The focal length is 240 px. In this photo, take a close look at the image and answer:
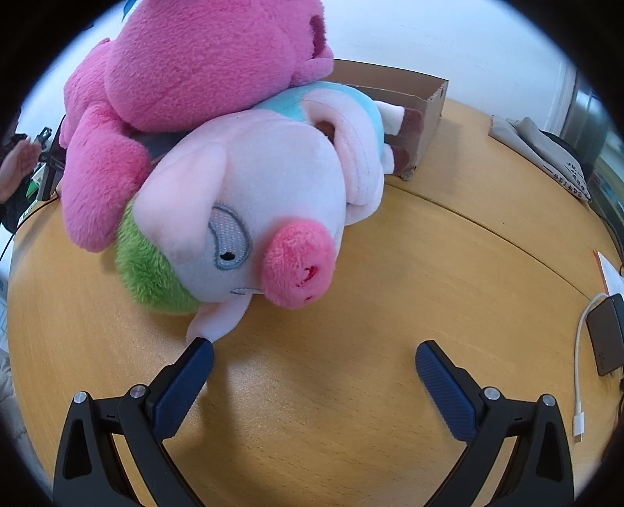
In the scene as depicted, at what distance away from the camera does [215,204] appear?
64 millimetres

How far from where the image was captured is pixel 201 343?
9.7 centimetres

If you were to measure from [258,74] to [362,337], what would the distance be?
5.31 inches

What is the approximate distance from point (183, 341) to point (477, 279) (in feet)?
0.62

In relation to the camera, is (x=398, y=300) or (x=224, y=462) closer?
(x=224, y=462)

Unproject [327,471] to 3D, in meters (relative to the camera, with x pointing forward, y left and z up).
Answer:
(0.078, -0.006, -0.088)

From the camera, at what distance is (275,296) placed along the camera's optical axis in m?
0.07

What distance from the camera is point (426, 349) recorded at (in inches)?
3.70

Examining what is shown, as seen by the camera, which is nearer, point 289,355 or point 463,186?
point 289,355

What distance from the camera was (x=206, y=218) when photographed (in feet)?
0.20

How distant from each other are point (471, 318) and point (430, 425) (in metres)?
0.07

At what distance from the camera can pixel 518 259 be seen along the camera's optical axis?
0.15m

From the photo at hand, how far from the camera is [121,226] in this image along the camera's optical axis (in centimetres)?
6.9

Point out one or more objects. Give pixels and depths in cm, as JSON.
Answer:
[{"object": "snout", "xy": [300, 265], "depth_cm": 6.7}, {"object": "pig plush toy", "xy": [272, 203], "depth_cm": 6.9}]

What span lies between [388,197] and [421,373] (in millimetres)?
140

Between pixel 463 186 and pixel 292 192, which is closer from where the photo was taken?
pixel 292 192

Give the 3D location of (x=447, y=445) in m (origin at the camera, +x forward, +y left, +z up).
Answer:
(0.079, -0.065, -0.085)

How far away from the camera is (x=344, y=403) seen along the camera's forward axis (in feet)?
0.32
